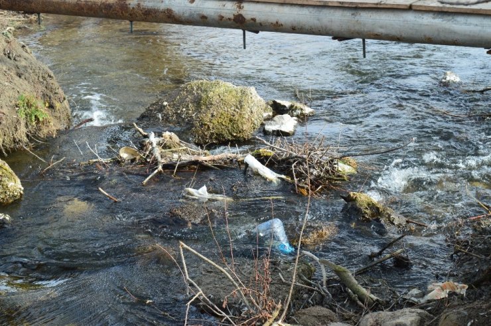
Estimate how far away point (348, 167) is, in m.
6.809
